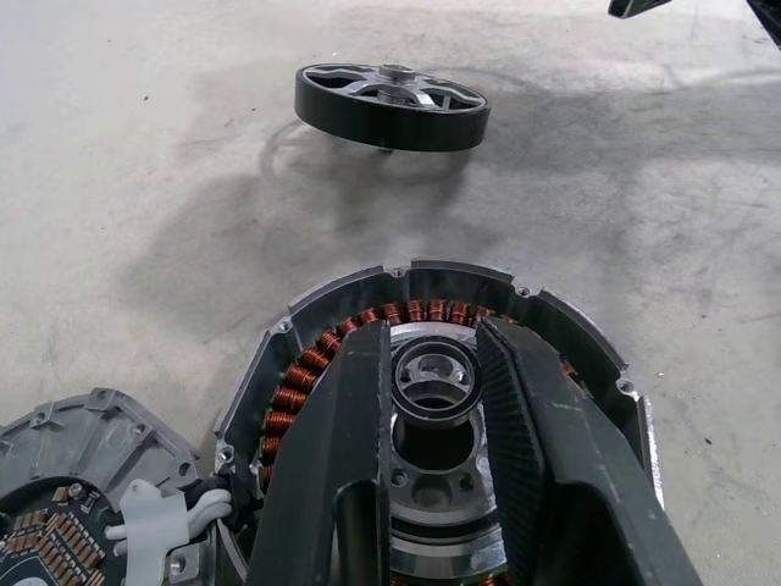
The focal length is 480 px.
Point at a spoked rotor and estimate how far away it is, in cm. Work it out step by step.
Position in the image: (391, 108)
Opposite edges: (295, 100), (488, 114)
Span in the image = √((488 − 295)² + (114 − 100)²) = 194 px
Physical span ≈ 7.7 cm
Distance from the camera = focal length × physical span / span in the image = 480 × 7.7 / 194 = 19.1 cm
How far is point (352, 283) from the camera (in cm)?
13.2
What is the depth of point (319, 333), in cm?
13.1
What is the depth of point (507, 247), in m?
0.178
